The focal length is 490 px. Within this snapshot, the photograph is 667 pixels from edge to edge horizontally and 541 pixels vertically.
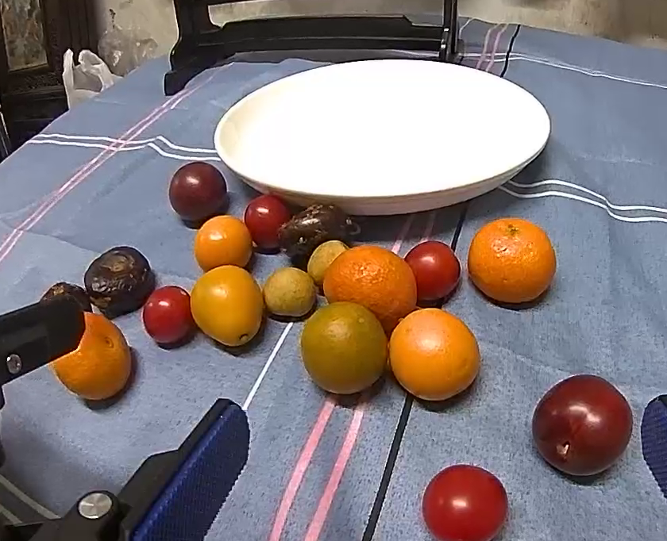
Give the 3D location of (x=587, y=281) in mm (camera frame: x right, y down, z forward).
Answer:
(140, 6, 246)

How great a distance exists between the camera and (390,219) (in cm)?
31.3

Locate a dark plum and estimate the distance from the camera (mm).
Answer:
(580, 425), 152 mm

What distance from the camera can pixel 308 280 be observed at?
25.4cm

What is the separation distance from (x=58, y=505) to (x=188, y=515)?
0.515 feet

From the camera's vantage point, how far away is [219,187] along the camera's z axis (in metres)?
0.330

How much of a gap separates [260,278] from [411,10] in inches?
42.26

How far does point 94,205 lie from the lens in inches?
14.76

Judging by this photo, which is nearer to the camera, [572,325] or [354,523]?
[354,523]

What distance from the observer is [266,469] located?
192mm

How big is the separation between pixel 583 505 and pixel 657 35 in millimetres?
1203

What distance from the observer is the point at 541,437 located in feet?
0.541

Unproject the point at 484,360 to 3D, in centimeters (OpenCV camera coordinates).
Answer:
(6.9, 4.2, 21.6)

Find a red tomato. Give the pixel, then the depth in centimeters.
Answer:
(465,506), 14.5 centimeters

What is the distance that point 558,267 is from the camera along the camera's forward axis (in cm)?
25.8

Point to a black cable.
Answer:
(377, 501)

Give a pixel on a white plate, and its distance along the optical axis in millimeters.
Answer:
(507, 169), 278 millimeters

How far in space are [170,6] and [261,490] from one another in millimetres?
1605

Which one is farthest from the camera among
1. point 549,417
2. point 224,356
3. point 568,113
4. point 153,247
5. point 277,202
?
point 568,113

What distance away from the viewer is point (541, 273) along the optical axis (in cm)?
22.6

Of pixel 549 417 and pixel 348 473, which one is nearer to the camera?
pixel 549 417
